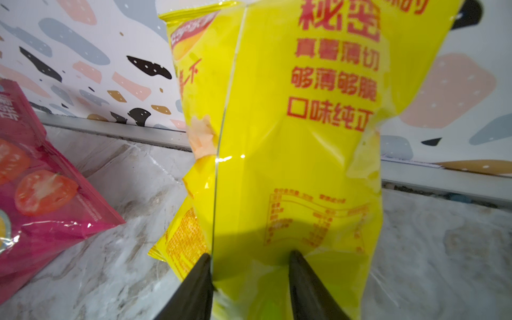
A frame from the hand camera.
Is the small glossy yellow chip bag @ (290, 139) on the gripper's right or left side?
right
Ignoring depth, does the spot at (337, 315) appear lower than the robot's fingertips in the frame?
yes
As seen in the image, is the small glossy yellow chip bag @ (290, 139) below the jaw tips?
no
